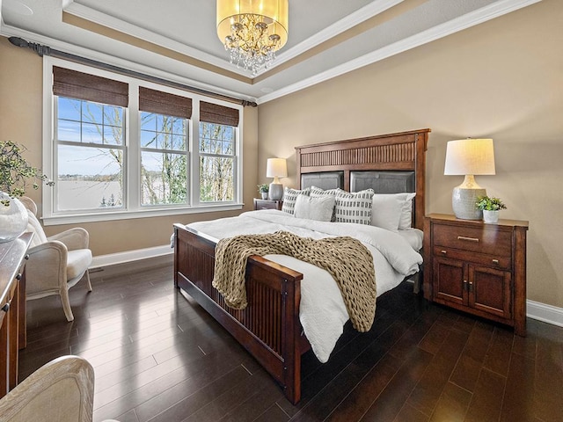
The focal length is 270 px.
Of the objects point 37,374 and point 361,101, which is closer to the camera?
point 37,374

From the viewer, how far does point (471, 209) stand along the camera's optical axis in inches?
95.9

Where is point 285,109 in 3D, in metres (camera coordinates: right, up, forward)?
(0.07, 1.84, 4.87)

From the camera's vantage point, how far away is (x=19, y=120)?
3156 mm

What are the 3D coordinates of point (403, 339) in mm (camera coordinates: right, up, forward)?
(944, -998, 2084)

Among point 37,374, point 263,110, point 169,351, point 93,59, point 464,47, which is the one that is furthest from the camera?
point 263,110

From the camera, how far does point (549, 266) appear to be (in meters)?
2.36

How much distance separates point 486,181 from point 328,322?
235cm

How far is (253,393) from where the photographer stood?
5.06 ft

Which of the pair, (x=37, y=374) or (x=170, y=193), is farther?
(x=170, y=193)

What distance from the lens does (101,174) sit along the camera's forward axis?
3855 millimetres

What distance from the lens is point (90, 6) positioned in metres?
2.92

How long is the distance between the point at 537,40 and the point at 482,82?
45cm

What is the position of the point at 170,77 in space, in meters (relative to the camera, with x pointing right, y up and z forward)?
(-1.74, 2.09, 4.21)

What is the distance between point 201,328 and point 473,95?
3414 mm

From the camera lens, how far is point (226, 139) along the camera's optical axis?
520 centimetres

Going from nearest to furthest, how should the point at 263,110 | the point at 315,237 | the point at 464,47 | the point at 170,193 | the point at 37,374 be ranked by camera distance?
the point at 37,374 < the point at 315,237 < the point at 464,47 < the point at 170,193 < the point at 263,110

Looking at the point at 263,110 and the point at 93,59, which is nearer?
the point at 93,59

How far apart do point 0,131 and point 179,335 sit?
316 centimetres

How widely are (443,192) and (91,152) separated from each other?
456cm

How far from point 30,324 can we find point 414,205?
3.80 metres

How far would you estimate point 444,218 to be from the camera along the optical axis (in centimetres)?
254

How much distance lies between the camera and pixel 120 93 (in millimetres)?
3797
